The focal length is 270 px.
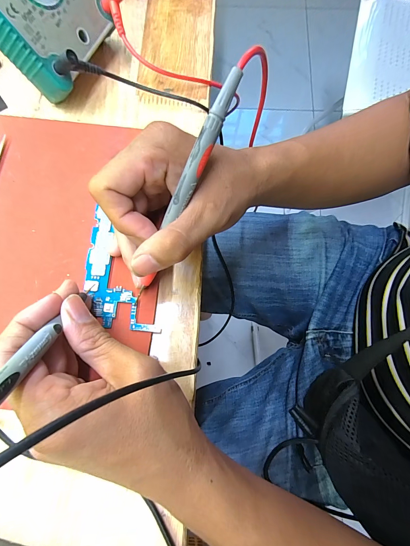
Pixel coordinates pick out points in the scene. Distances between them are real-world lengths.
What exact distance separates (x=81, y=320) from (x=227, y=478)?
121mm

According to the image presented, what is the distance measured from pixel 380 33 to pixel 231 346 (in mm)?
914

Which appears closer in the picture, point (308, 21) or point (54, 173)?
point (54, 173)

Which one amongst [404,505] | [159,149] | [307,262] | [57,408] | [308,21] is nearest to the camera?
[57,408]

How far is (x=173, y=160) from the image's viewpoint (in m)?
0.159

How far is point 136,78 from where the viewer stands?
290 mm

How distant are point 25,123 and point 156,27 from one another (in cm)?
17.5

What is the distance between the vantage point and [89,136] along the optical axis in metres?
0.250

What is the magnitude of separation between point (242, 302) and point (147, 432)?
0.288 meters

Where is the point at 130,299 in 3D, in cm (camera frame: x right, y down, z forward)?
(-5.7, 2.2, 19.9)

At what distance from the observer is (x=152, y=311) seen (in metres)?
0.199

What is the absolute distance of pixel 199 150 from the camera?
0.154 meters

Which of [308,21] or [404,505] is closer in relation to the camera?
[404,505]

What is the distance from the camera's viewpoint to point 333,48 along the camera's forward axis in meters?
1.550

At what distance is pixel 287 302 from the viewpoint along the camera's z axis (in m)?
0.391

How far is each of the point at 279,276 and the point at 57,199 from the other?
27.5cm

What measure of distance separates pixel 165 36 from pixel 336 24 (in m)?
1.755

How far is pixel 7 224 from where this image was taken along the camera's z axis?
0.216 m

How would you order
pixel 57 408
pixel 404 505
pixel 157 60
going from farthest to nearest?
1. pixel 157 60
2. pixel 404 505
3. pixel 57 408

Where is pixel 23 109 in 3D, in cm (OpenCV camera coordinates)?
(-17.6, -15.5, 26.7)

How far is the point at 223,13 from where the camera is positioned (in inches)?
59.79

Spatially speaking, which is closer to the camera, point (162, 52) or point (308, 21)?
point (162, 52)

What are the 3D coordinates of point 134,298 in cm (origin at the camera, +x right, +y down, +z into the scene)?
(-5.4, 2.1, 20.0)
